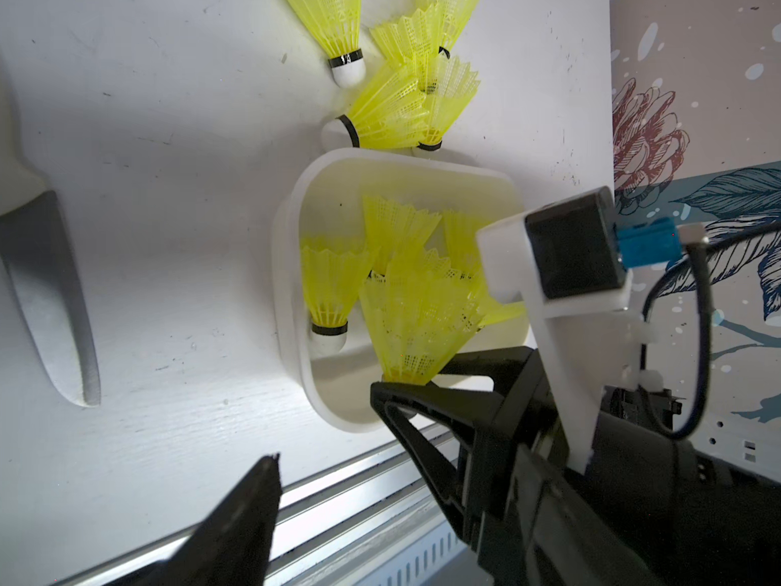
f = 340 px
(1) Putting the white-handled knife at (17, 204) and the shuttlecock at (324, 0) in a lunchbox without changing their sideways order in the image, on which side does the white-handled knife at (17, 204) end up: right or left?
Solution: left
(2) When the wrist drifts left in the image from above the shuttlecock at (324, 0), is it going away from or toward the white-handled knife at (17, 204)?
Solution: toward
